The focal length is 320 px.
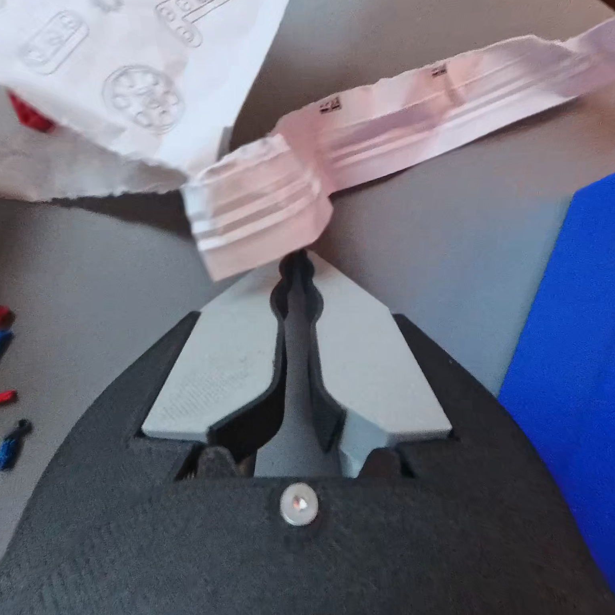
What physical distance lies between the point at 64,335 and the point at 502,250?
0.215 meters

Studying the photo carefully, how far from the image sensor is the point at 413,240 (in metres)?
0.154

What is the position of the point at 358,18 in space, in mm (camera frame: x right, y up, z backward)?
(25, 142, -146)

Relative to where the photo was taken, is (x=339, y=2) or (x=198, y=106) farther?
(x=339, y=2)

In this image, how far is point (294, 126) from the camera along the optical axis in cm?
13.1

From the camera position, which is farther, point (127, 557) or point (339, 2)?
point (339, 2)

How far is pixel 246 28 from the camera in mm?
81

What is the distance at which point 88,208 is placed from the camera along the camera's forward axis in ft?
0.490

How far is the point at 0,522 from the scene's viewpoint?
159 mm

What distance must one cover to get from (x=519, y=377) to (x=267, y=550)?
0.443 ft

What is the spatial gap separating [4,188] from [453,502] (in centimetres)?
21.3

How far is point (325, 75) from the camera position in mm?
148

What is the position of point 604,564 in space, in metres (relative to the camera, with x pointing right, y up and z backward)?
(0.071, -0.061, -0.085)

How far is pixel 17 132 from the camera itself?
0.477ft

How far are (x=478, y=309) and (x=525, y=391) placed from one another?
0.131ft

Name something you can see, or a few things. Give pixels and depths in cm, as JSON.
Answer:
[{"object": "bag", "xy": [80, 24], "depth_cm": 7.0}, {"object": "torn pinkish-white paper strip", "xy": [391, 140], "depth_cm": 14.4}]

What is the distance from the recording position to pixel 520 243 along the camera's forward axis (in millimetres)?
155

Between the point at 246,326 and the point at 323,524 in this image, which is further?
the point at 246,326
